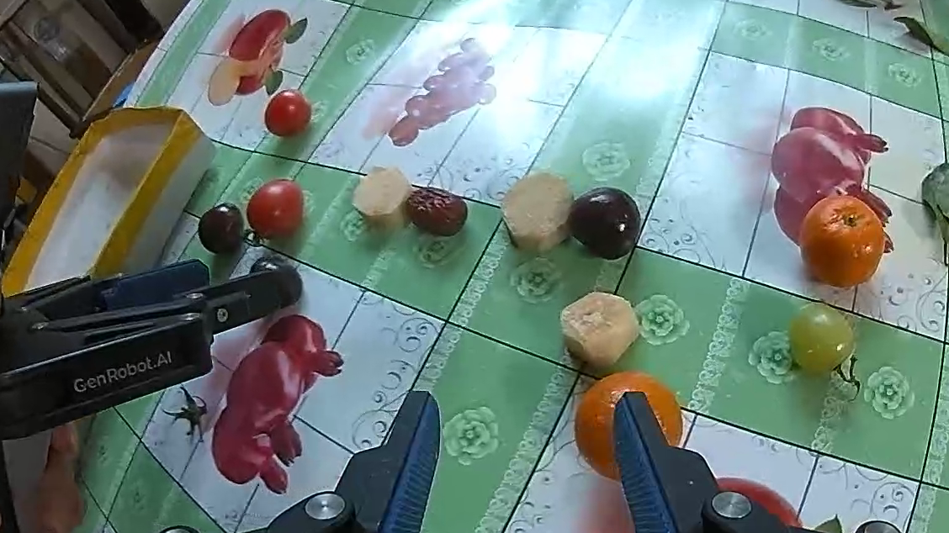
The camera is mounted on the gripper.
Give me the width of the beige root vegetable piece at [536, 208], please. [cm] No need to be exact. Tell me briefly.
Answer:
Measured across, the beige root vegetable piece at [536, 208] comes to 3 cm.
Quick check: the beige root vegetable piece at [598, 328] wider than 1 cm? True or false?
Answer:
true
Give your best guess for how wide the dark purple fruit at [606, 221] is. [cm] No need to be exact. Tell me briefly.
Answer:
In reality, the dark purple fruit at [606, 221] is 3 cm wide.
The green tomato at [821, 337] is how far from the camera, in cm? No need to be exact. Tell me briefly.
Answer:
Measured from the camera, the green tomato at [821, 337] is 16 cm away.
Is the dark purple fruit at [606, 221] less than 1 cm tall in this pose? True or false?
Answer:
false
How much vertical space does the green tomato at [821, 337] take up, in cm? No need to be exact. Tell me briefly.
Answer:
In this pose, the height of the green tomato at [821, 337] is 2 cm.
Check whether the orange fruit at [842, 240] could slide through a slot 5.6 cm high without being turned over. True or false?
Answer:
true
